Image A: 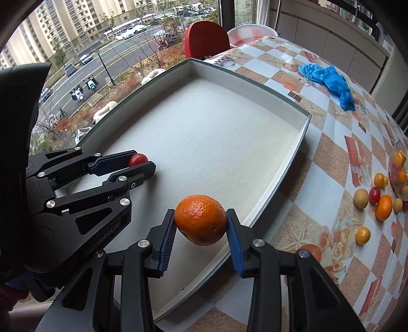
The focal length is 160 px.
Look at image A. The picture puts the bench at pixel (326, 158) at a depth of 15.9 cm.
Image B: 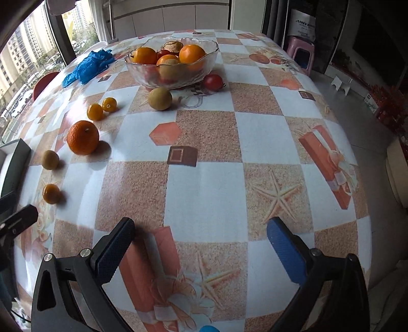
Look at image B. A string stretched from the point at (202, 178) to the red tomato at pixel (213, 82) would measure 12.0 cm.
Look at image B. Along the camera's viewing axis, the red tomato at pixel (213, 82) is 16.4 cm out.
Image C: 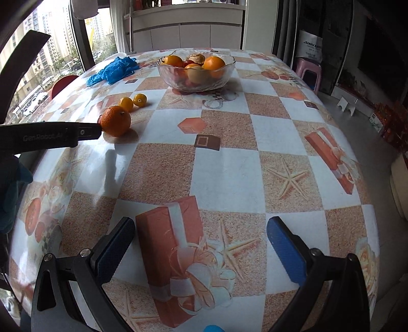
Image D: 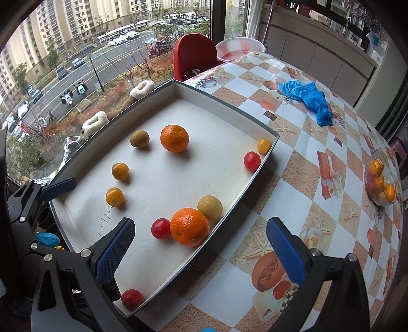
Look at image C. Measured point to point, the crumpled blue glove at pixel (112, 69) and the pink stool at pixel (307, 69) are 162.5 cm apart.
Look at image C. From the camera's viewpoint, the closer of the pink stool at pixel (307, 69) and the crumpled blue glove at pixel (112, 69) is the crumpled blue glove.
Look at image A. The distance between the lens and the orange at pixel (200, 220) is 9.5 cm.
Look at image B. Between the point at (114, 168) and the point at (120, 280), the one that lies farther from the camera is the point at (114, 168).
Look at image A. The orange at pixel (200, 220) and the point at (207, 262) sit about 6.1 cm from each other.
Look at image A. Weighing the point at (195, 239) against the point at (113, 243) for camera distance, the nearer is the point at (195, 239).
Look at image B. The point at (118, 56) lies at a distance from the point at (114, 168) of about 33.7 cm.
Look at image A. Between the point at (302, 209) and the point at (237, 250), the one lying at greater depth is the point at (302, 209).
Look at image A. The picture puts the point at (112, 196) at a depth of 9.7 cm.
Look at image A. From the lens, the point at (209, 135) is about 18.0 cm away.
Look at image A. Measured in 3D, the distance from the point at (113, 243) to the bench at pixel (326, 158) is 27.9 cm.
